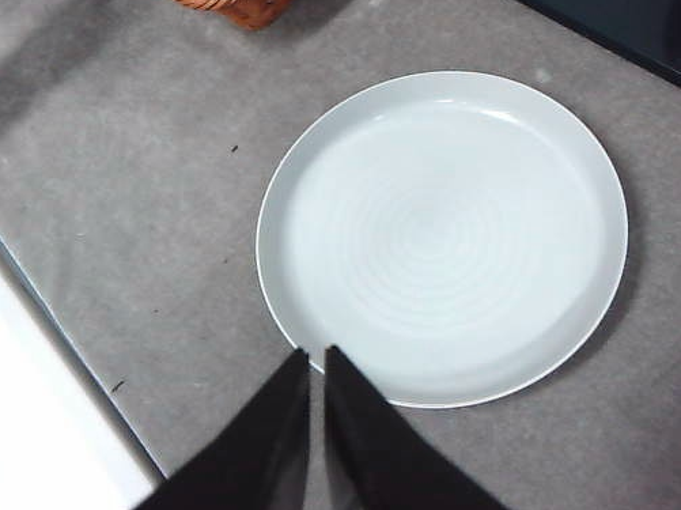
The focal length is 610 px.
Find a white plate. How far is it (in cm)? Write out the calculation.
Position in the image: (441, 241)
Endpoints: (282, 163), (605, 310)
Size in pixels = sqrt((605 - 282)**2 + (310 - 163)**2) = 355 px
Physical size ~ 18.4 cm
Distance from the camera = focal length * physical size / size in pixels = 610 * 18.4 / 355 = 31.6 cm
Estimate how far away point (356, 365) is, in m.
0.31
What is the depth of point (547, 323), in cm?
29.1
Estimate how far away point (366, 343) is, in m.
0.31
